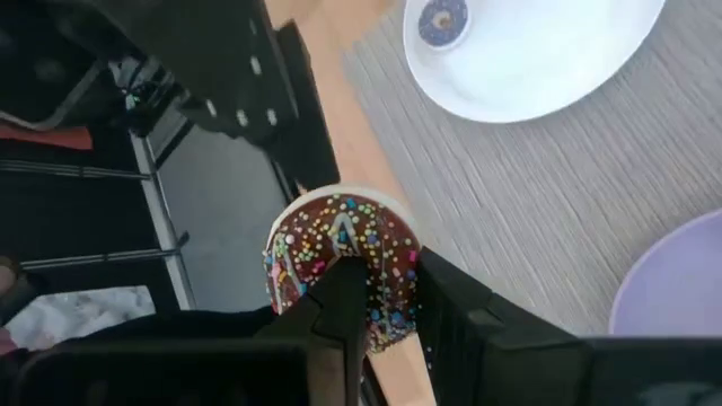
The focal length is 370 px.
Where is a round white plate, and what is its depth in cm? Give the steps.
Pixel: (543, 49)
Opposite edges: (407, 61), (625, 61)
Apparent span = 625 - 407 = 218 px
Real span ≈ 17.0 cm
Distance from the camera = focal length × real span / apparent span = 370 × 17.0 / 218 = 28.9 cm
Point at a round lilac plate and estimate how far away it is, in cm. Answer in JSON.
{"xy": [668, 302], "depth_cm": 24.8}
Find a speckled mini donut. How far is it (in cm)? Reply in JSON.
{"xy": [344, 220], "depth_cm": 10.0}
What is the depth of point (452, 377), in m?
0.07
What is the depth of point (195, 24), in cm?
9.1
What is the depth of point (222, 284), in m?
1.90
